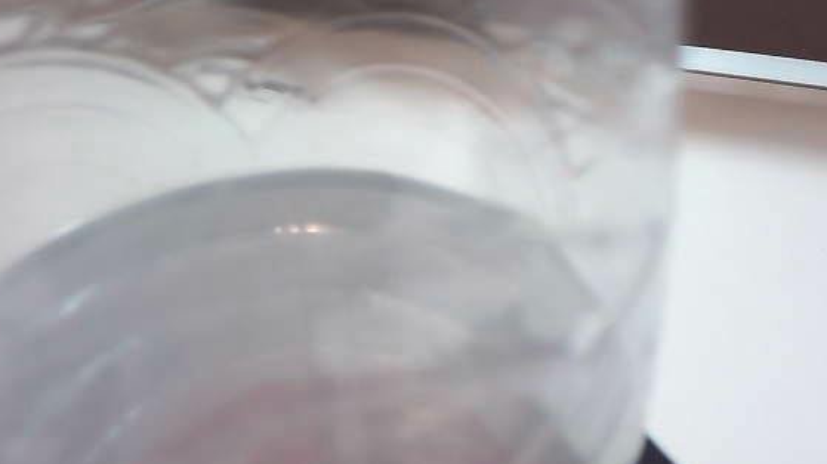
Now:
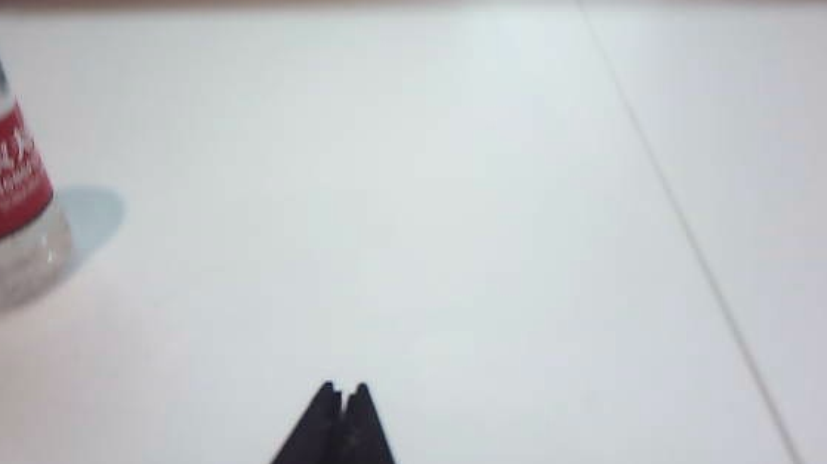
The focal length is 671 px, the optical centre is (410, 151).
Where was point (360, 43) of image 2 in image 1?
out of view
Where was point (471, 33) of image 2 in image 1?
out of view
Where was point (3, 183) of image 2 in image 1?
out of view
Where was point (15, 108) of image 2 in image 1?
out of view
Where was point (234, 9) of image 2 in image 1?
[681, 140]
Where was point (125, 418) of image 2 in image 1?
out of view
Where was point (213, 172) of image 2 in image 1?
out of view
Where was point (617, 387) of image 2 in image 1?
out of view
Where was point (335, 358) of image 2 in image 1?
out of view
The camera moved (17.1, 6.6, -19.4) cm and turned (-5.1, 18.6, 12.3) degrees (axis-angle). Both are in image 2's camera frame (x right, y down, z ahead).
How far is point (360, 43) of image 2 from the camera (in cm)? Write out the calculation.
In image 1: out of view, so can't triangulate
Depth ≈ 52.4 cm
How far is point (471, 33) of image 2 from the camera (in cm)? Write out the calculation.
In image 1: out of view, so can't triangulate
Depth ≈ 53.3 cm
